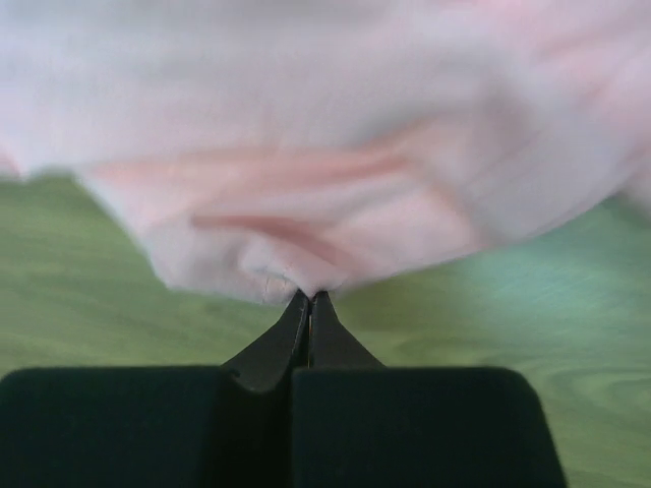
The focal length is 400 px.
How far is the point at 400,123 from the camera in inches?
5.46

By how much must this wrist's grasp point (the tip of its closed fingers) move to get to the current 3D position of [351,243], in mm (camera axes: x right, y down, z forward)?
(15, -21, 6)

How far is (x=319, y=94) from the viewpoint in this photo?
0.460ft

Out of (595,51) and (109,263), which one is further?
(109,263)

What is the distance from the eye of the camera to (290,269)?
0.504 ft

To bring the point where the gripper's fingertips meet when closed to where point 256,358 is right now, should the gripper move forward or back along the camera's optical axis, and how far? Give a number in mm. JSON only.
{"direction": "back", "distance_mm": 63}

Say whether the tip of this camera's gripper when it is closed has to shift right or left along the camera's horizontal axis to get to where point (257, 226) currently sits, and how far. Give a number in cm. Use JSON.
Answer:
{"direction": "left", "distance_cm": 2.2}

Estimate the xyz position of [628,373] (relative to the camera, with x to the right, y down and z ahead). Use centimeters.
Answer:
(12.0, 5.1, 15.8)

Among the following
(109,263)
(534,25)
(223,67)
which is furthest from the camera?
(109,263)

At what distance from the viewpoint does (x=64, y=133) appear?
0.534 feet

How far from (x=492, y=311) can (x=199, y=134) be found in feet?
0.45

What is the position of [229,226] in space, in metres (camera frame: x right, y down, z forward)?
(-0.039, -0.008, 0.158)

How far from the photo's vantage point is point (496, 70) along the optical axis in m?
0.13

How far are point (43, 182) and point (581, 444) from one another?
0.885 ft

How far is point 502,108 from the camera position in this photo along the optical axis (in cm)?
12.9

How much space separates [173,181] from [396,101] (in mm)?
92

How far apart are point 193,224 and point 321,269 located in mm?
55

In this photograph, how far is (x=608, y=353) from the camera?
0.16 meters

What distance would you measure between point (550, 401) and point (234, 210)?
0.15 meters

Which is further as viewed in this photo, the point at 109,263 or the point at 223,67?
the point at 109,263

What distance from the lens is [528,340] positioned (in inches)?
6.39

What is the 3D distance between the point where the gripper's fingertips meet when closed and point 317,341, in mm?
54

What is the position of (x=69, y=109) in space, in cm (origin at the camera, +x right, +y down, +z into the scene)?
(-10.5, -5.5, 15.9)

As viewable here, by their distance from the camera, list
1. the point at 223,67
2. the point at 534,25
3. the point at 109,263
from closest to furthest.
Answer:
1. the point at 534,25
2. the point at 223,67
3. the point at 109,263

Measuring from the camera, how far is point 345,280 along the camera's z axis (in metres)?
0.16

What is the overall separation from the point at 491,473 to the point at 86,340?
0.23 m

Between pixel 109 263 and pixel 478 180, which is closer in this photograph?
pixel 478 180
